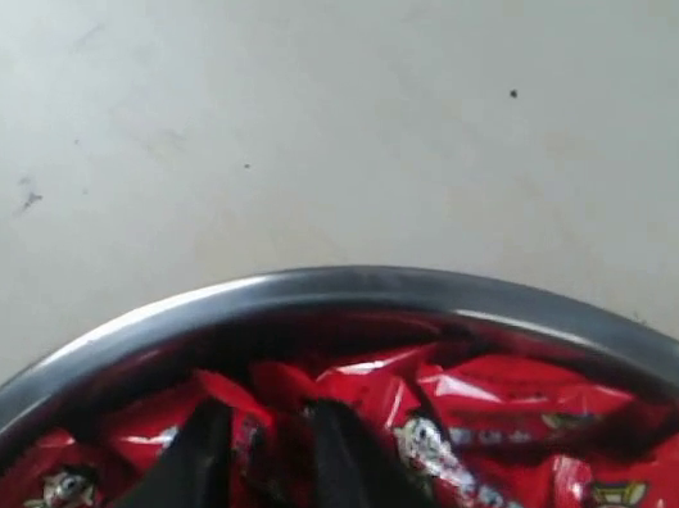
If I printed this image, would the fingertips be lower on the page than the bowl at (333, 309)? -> Yes
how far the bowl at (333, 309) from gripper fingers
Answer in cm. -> Approximately 2.8 centimetres
